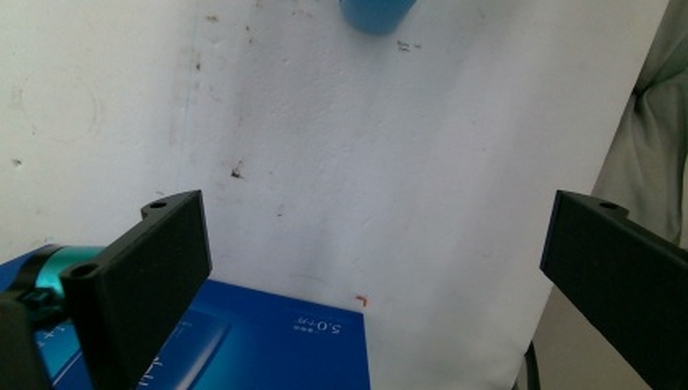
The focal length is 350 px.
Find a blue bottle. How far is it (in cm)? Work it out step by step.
Pixel: (374, 20)
Edges: (344, 17), (403, 17)
Span in the image = 403 − 344 = 59 px
Real span ≈ 3.8 cm
Distance = focal length × real span / span in the image = 350 × 3.8 / 59 = 22.5 cm
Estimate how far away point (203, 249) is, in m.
0.10
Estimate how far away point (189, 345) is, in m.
0.20
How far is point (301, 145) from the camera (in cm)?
24.8
